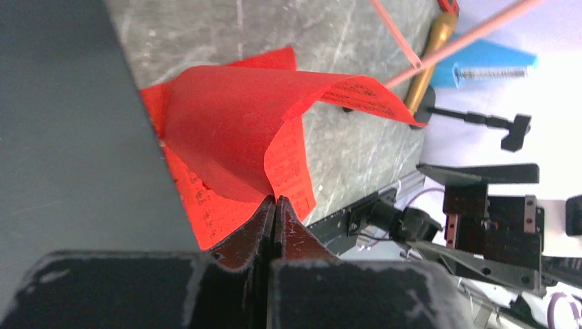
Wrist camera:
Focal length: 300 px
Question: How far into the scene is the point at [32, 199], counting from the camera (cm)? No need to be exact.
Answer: About 23 cm.

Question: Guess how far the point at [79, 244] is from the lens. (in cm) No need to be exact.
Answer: About 26 cm.

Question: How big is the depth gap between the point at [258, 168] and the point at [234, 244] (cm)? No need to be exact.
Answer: About 6 cm.

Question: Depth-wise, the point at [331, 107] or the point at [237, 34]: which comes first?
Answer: The point at [237, 34].

